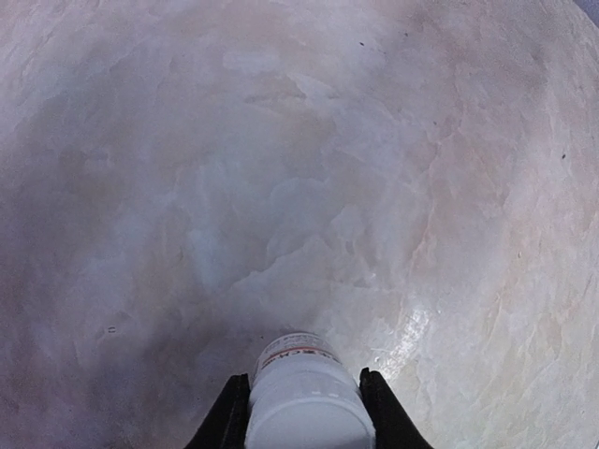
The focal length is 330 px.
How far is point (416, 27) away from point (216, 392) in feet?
0.661

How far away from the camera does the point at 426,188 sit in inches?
5.39

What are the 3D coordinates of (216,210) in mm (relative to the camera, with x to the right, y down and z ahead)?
(-32, -5, 123)

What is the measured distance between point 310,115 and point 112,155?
0.278 feet

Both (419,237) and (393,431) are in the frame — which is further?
(419,237)

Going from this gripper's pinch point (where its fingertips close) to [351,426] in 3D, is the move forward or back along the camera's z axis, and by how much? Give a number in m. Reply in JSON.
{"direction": "back", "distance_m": 0.032}

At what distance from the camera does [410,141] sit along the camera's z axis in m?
0.139

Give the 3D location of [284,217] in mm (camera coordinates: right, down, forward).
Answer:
(-6, -3, 126)

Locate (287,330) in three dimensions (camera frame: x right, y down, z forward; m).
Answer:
(-0.005, 0.040, 0.120)

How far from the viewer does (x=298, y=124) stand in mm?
133

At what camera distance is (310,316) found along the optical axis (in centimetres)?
12.2

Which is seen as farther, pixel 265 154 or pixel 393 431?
pixel 265 154

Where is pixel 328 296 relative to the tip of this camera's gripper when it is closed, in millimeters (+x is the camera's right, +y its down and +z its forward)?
(9, -23, 30)

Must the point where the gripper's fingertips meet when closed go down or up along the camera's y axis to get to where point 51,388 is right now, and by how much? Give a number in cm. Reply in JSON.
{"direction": "down", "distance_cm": 1.9}

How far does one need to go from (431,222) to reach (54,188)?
163 mm

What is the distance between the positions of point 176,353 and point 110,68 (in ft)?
0.422

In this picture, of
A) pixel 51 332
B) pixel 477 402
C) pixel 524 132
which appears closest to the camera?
pixel 51 332

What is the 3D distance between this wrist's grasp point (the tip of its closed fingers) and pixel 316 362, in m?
0.017

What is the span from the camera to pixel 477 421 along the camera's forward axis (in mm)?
125

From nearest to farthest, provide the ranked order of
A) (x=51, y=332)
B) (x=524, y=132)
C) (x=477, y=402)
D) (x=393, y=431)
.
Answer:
1. (x=393, y=431)
2. (x=51, y=332)
3. (x=477, y=402)
4. (x=524, y=132)

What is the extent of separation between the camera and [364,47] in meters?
0.144

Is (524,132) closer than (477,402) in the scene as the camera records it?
No

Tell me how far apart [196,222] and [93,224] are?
0.044 metres

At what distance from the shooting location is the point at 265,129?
0.427 ft

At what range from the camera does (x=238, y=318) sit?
118mm

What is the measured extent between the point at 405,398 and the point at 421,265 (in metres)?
0.058

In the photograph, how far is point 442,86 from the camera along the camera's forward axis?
0.484ft
